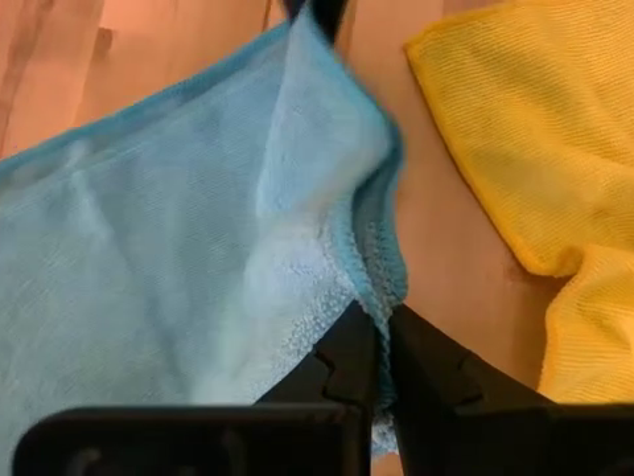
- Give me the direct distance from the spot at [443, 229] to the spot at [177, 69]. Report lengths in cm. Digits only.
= 15.5
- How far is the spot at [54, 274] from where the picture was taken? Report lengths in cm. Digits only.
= 20.1
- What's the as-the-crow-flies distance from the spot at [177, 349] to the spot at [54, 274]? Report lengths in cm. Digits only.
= 6.7
